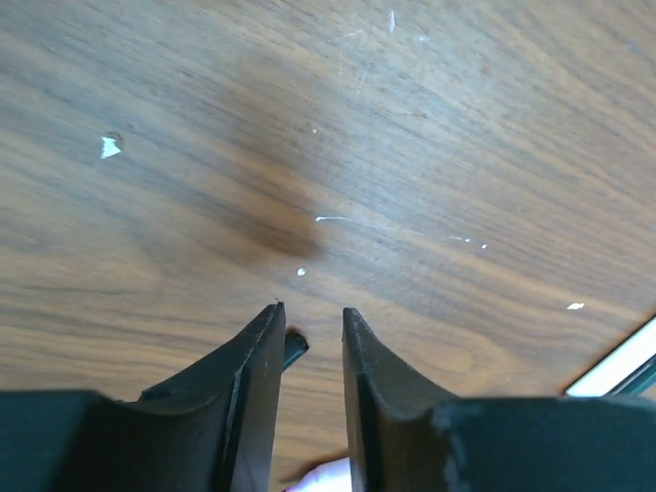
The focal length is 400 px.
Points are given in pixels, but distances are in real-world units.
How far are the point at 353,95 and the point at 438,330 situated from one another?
0.403 feet

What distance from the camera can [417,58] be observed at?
146 mm

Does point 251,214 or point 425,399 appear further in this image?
point 251,214

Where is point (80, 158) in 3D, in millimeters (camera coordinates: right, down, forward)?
(-91, -33, 142)

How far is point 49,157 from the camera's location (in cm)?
14.0

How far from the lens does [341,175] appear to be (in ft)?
0.528

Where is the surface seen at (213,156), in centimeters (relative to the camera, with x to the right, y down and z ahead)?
(-4.5, -3.5, 14.9)

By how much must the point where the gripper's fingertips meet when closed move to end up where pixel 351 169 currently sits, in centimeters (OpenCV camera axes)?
(1.5, -5.6, 1.2)

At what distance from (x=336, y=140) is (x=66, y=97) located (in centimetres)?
9.4

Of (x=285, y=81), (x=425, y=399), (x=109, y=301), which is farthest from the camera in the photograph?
(x=109, y=301)

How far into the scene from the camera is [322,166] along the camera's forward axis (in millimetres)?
158

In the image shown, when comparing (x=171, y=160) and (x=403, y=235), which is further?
(x=403, y=235)

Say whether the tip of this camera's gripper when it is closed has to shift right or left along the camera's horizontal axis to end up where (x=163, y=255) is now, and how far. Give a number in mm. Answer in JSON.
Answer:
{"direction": "left", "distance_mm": 62}

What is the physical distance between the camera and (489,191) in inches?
6.88

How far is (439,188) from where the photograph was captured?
17.0cm

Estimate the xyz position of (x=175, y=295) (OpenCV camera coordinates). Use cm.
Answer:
(-6.9, 2.0, 17.2)

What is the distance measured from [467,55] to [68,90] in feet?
0.465

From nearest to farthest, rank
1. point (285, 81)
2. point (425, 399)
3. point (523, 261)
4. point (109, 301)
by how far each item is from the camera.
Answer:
point (425, 399), point (285, 81), point (109, 301), point (523, 261)

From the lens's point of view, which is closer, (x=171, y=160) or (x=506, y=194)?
(x=171, y=160)

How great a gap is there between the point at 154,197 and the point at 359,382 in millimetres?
113

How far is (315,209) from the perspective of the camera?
165mm

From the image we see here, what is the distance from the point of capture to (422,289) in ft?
0.630

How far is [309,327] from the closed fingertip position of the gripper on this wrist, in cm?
4.5

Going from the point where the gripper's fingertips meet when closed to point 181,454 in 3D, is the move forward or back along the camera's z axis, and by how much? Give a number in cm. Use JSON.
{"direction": "back", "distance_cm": 9.6}

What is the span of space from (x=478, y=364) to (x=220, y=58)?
0.195 m

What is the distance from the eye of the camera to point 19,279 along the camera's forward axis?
0.158 m

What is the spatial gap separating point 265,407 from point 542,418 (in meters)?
0.085
